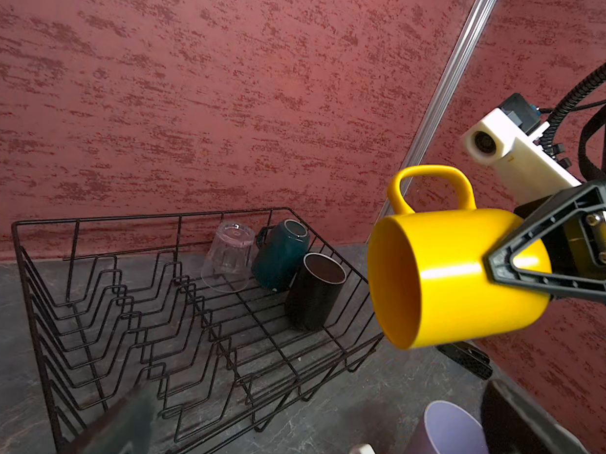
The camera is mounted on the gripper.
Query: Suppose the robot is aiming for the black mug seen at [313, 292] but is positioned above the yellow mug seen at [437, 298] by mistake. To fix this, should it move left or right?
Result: Left.
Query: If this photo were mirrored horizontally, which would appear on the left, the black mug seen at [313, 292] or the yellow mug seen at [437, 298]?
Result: The yellow mug.
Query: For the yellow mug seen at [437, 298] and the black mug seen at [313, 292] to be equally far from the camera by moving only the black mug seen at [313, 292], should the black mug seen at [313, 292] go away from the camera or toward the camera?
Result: Toward the camera.
